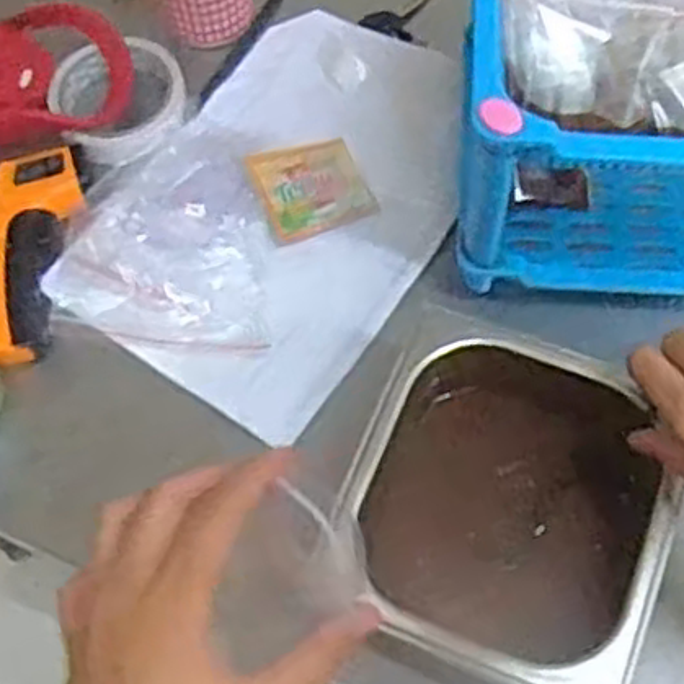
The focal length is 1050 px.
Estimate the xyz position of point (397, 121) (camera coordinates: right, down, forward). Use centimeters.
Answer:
(3.9, -15.7, 74.1)

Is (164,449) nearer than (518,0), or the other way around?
(518,0)

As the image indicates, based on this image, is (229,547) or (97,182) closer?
(229,547)

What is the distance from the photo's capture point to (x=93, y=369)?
0.683 metres

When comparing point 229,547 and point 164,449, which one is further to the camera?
point 164,449

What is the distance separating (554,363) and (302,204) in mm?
224

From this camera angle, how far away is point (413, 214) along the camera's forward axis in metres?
0.713

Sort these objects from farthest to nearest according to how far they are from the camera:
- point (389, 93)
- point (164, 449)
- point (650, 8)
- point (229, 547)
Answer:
point (389, 93) > point (164, 449) > point (650, 8) > point (229, 547)

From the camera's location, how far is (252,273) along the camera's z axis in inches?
27.57

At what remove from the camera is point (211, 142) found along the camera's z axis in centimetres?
71.3

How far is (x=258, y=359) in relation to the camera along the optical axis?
0.681m

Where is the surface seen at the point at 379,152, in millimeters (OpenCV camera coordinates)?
(26, -134, 736)

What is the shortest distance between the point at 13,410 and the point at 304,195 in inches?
9.34

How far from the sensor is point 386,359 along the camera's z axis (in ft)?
2.222

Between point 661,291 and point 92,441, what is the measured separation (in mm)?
378

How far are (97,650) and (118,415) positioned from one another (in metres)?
0.326

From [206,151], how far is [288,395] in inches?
7.05

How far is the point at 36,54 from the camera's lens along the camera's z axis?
750 millimetres

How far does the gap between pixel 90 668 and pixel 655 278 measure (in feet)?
1.474

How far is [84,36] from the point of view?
747mm

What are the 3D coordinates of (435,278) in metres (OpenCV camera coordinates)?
(0.062, -0.042, 0.693)

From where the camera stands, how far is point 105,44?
2.487ft

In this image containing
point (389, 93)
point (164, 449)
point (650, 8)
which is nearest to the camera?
point (650, 8)
